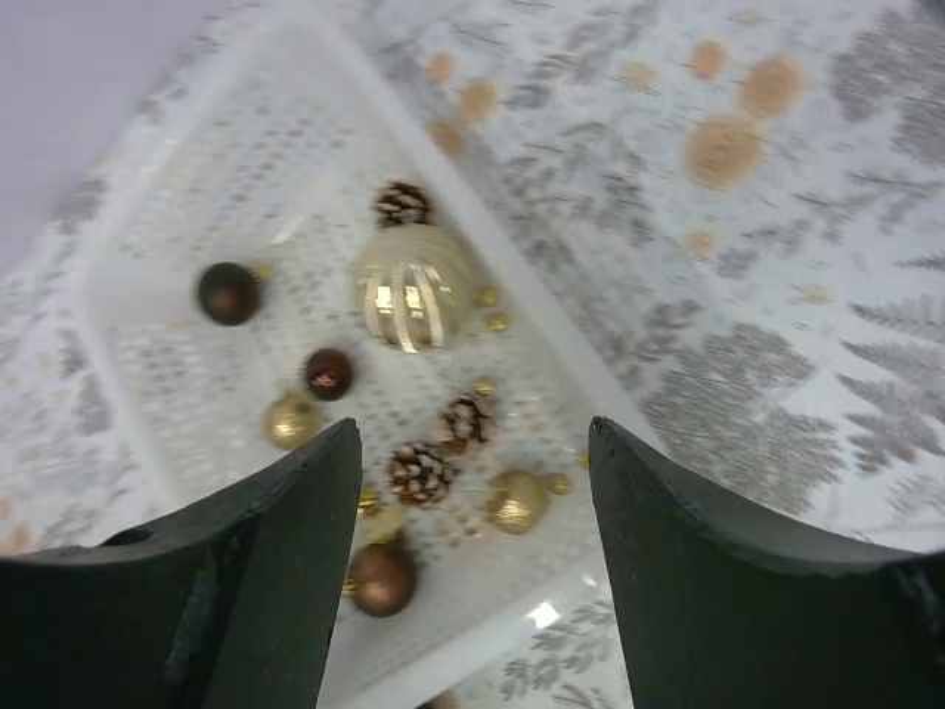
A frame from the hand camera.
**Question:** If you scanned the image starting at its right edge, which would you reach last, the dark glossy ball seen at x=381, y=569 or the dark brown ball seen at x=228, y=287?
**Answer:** the dark brown ball

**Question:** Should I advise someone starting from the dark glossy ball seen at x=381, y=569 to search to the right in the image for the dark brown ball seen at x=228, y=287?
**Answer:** no

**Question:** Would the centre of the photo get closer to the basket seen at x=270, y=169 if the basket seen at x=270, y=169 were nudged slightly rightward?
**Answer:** yes

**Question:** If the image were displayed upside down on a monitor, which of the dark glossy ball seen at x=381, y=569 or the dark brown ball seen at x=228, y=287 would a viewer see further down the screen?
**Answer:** the dark brown ball

